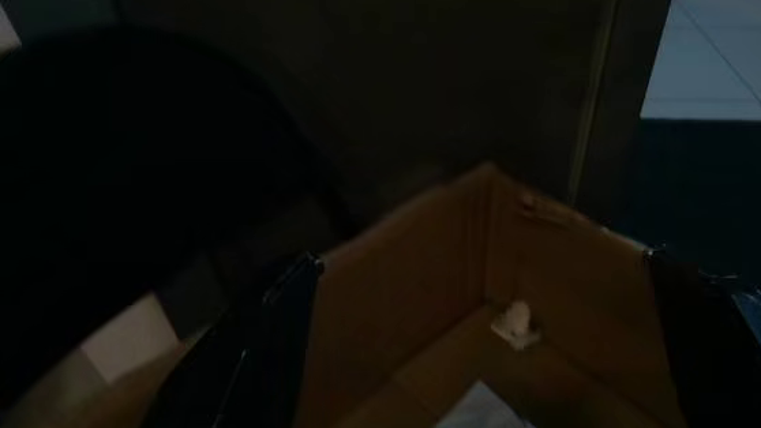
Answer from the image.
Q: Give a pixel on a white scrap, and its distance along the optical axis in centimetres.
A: [513, 325], 52.9 centimetres
